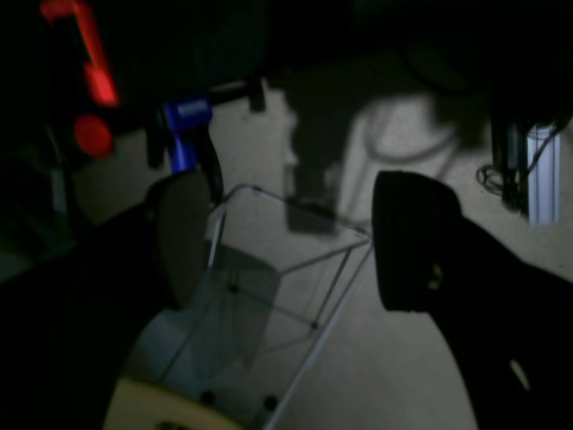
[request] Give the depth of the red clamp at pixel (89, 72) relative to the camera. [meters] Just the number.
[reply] 0.19
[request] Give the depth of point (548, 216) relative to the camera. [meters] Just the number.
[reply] 0.68
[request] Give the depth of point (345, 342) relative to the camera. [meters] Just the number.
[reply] 1.03
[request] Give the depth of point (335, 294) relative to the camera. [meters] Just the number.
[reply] 0.97
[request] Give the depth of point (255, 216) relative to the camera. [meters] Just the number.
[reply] 0.96
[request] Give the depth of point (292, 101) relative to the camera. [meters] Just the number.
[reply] 0.81
